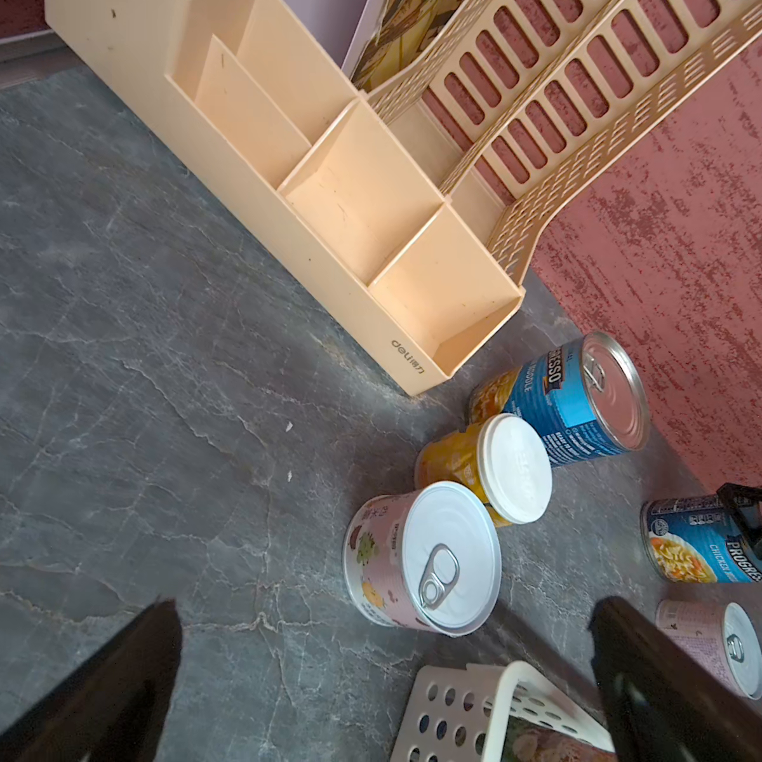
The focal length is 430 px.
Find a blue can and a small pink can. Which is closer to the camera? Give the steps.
Blue can: pixel (578, 392), depth ≈ 29.1 cm
Small pink can: pixel (421, 543), depth ≈ 23.1 cm
Depths: 23.1 < 29.1
Closer: small pink can
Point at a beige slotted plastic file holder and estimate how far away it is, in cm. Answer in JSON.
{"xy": [341, 173], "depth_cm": 30.4}
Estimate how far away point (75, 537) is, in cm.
19.5
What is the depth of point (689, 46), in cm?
36.9
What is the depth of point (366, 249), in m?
0.315
